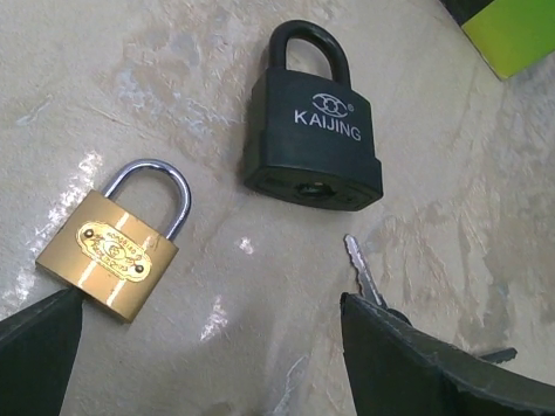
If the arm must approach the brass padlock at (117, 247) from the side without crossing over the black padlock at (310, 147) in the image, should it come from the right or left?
left

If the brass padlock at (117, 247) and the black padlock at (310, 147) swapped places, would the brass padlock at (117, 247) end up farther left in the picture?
no

